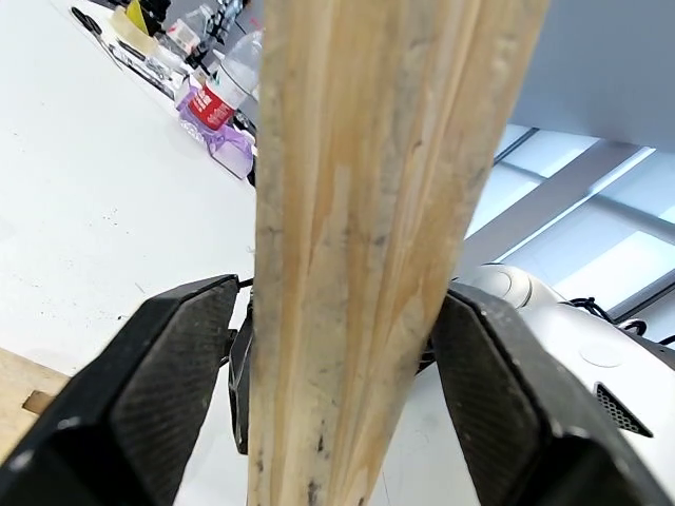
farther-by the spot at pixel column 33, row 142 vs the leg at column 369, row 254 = 293 millimeters
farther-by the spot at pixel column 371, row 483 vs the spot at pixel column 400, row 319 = 34 millimeters
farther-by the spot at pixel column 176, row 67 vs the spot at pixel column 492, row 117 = 816 millimeters
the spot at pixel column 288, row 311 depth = 72 millimeters
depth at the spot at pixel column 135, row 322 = 65 millimeters
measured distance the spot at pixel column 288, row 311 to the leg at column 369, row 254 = 23 millimeters
